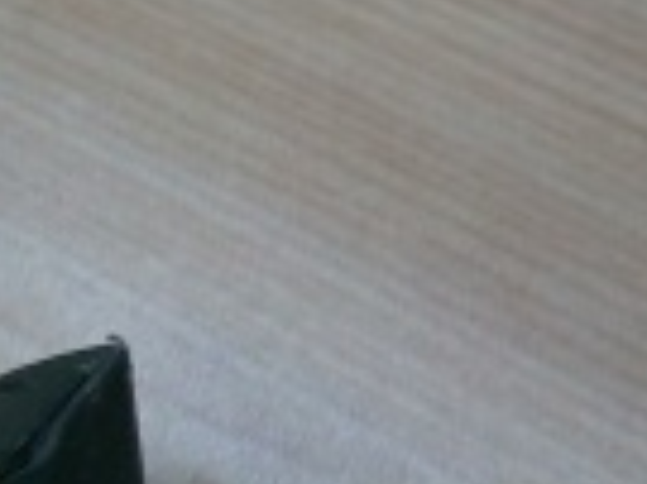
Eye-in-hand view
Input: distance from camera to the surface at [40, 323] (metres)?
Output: Estimated at 0.118 metres.
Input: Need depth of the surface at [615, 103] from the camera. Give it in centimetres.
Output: Maybe 12.2 centimetres.
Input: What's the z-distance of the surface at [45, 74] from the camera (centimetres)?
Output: About 13.6 centimetres.
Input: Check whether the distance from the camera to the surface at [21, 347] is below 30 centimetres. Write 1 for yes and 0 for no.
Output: 1
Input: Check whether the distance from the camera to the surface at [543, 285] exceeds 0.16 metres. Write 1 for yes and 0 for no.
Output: 0
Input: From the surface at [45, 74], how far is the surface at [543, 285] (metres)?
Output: It's about 0.067 metres.
